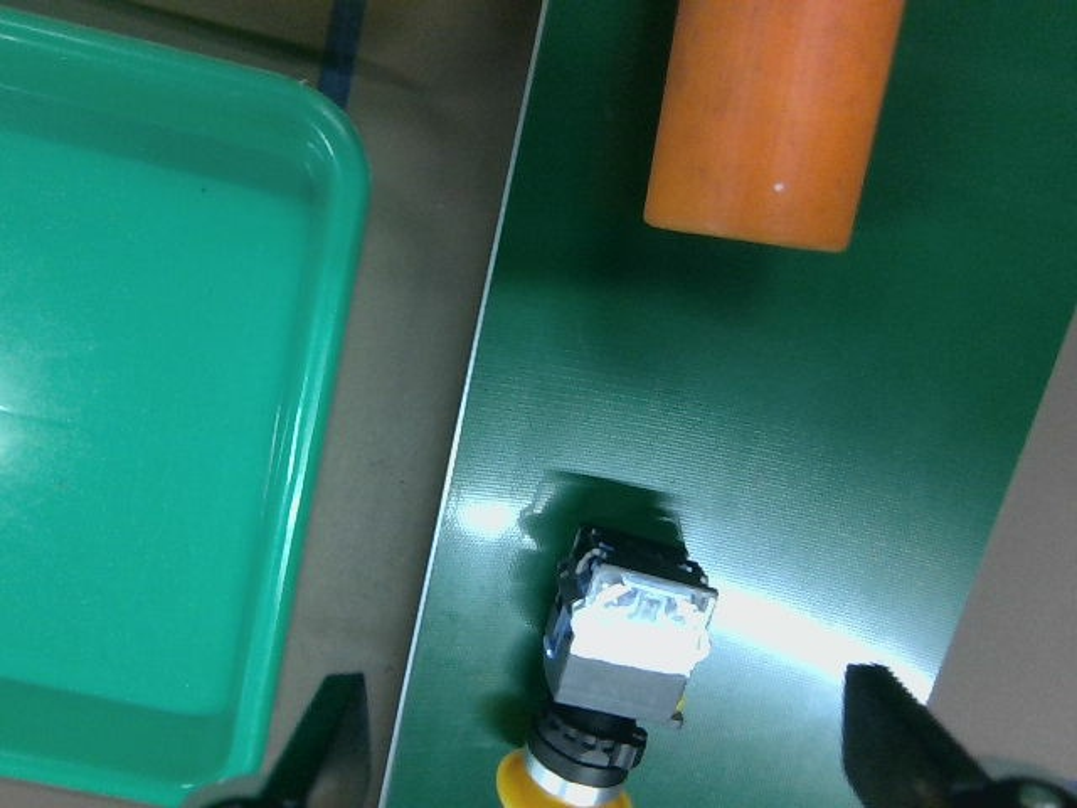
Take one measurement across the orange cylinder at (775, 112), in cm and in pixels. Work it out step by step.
Physical size ~ 4.2 cm
Endpoints: (665, 94), (874, 129)
Size in the image = sqrt((874 - 665)**2 + (129 - 94)**2) = 212 px
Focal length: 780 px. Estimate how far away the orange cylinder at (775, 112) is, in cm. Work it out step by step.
Distance from the camera = focal length * physical size / size in the image = 780 * 4.2 / 212 = 15.5 cm
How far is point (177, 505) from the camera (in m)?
0.274
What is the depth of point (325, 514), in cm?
27.8
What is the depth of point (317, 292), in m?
0.243
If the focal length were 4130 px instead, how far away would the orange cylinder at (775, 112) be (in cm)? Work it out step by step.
Distance from the camera = focal length * physical size / size in the image = 4130 * 4.2 / 212 = 81.8 cm
